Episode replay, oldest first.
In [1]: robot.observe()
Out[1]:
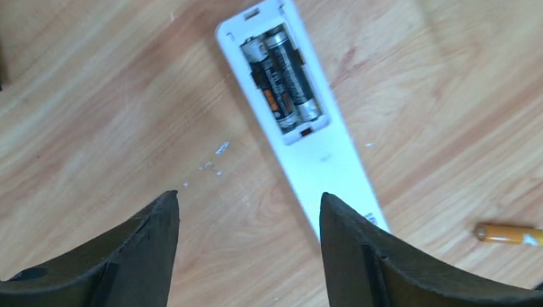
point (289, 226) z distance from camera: 21.8 centimetres.
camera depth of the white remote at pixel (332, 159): 18.7 centimetres.
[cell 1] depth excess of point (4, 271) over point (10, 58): 3.1 centimetres.
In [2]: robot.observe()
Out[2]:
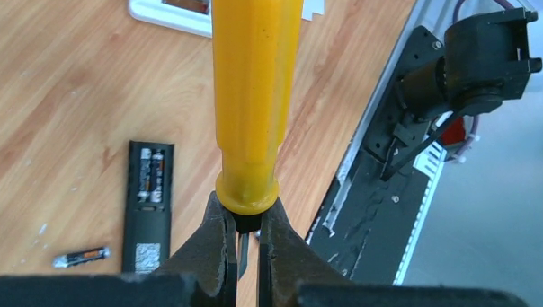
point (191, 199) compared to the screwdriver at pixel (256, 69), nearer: The screwdriver at pixel (256, 69).
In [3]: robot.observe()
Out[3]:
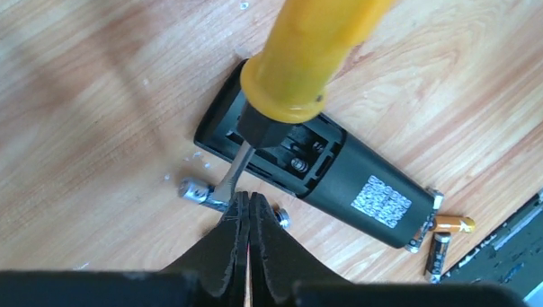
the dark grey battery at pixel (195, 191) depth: 16.3 centimetres.
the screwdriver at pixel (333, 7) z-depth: 6.1 centimetres.
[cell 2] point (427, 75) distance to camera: 43.4 centimetres.
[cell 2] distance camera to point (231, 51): 7.6 centimetres.
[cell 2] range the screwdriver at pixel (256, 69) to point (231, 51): 0.6 centimetres.
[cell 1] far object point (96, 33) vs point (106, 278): Point (96, 33).
